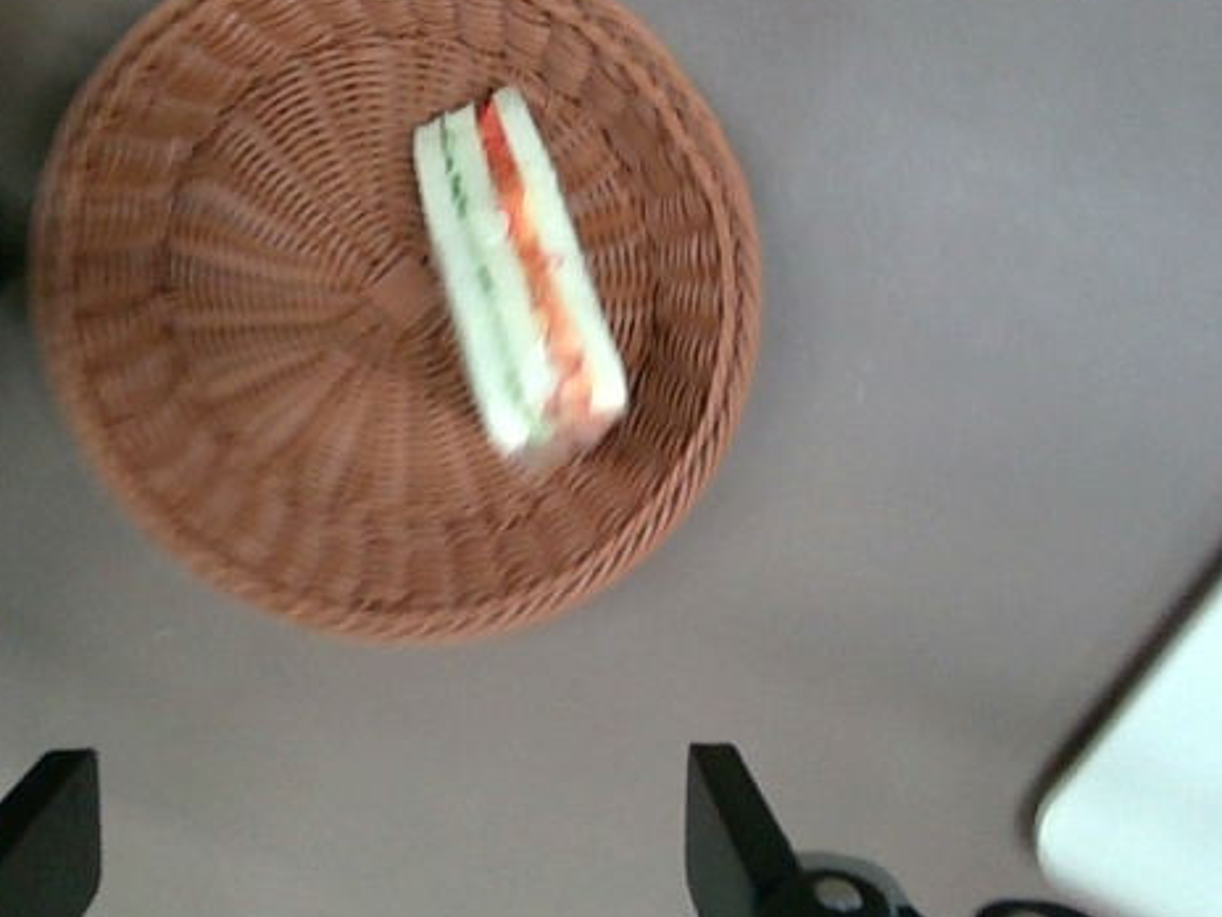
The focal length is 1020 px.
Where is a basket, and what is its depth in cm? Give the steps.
Pixel: (246, 328)
Opposite edges: (32, 284), (757, 284)
Apparent size = 757 - 32 = 725 px
Actual size: about 28.9 cm
Depth = focal length * actual size / apparent size = 1020 * 28.9 / 725 = 40.7 cm
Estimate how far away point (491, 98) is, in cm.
40.7
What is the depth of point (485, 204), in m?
0.381
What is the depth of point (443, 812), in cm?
52.6
